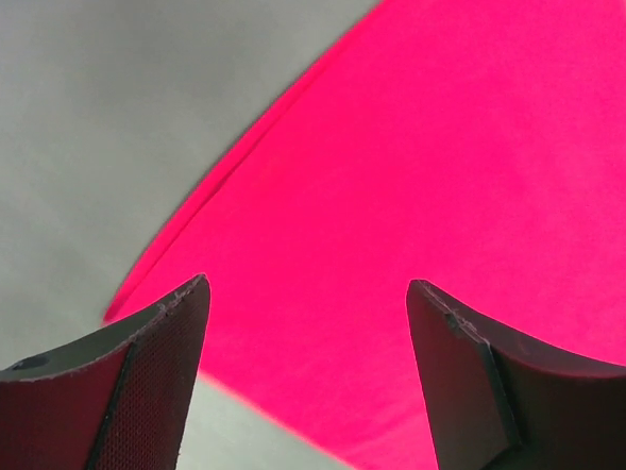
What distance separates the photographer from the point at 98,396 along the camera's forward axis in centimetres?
7.3

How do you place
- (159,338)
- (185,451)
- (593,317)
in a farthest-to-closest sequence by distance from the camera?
1. (593,317)
2. (185,451)
3. (159,338)

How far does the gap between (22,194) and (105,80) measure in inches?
3.02

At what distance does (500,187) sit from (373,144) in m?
0.122

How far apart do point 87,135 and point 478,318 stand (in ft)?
0.730

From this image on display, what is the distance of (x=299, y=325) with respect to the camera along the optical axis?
0.997 ft

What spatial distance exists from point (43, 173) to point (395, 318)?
25.7 cm

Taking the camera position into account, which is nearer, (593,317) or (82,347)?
(82,347)

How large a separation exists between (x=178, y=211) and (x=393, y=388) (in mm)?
228

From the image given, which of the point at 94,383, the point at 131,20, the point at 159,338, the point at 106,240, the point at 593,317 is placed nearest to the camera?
the point at 94,383

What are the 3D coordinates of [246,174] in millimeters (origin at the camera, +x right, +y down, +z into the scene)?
(-42, -38, 265)

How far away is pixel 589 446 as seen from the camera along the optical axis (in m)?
0.057

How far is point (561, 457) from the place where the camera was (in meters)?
0.062

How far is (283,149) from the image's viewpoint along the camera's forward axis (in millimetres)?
269

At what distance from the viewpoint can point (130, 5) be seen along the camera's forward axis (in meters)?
0.223

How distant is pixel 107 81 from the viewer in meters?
0.228

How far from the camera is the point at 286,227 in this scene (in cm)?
28.3

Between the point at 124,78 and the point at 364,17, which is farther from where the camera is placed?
the point at 364,17

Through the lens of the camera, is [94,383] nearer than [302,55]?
Yes

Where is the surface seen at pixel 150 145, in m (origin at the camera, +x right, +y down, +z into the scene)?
(-0.094, -0.052, 0.243)

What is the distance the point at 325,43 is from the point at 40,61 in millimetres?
159

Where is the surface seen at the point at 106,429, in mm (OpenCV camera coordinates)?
(-37, 35, 76)

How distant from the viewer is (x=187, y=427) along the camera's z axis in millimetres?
295
